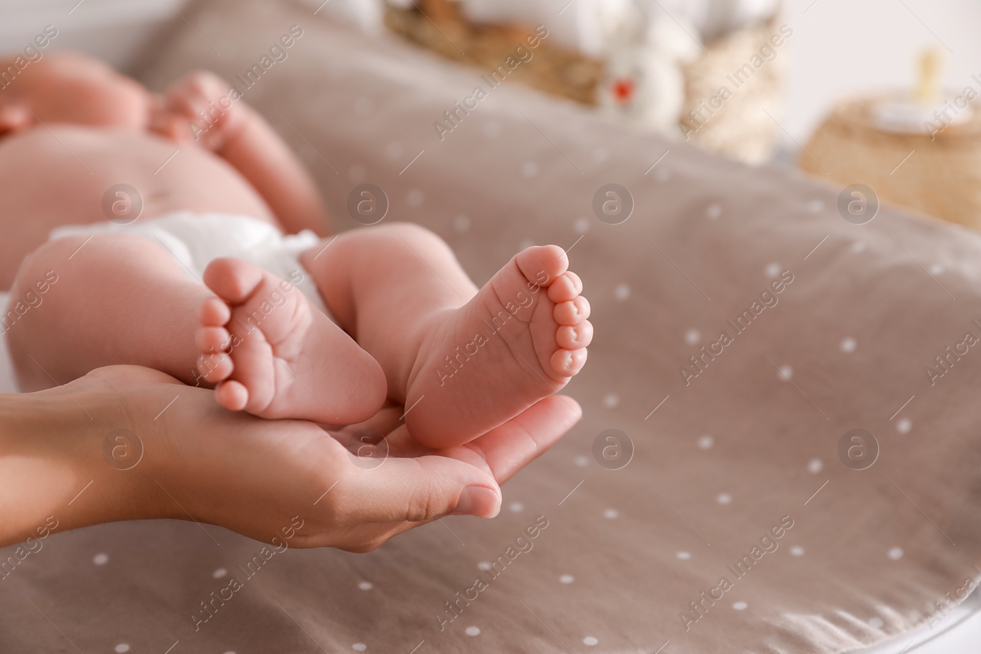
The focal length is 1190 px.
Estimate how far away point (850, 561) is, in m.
0.563
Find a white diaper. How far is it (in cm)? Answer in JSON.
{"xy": [218, 242], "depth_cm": 61.7}
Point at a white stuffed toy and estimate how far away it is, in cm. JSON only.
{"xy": [648, 72], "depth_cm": 113.2}
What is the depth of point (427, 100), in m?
0.889
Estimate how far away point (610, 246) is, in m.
0.724
